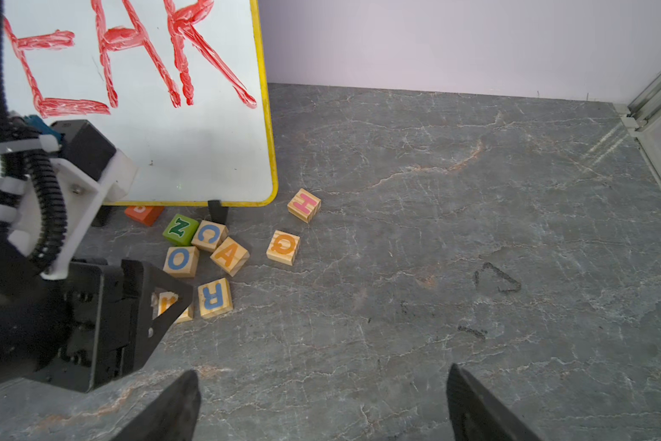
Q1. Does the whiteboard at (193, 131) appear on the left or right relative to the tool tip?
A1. Looks like left.

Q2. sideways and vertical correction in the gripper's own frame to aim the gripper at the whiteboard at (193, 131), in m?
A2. Move 0.135 metres left and 0.037 metres up.

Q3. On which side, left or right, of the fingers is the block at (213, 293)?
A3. Confirmed: left.

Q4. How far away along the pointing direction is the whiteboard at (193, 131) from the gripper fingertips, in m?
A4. About 0.243 metres along the axis.

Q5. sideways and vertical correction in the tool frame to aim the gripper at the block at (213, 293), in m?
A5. It's 0.115 metres left and 0.104 metres down in the gripper's frame.

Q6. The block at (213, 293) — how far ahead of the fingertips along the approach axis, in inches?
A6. 6.9 inches forward.

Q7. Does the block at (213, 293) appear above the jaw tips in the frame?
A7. Yes.

